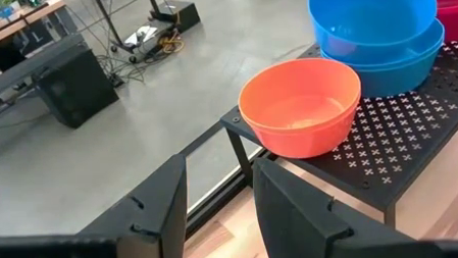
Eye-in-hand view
The blue bowl near (x=367, y=19) lies roughly 0.370 m from the fingertips.
For alignment with the orange bowl near (x=299, y=98), the direction of travel is right.
The gripper's remaining advance to be level with the orange bowl near (x=299, y=98) is 0.270 m.
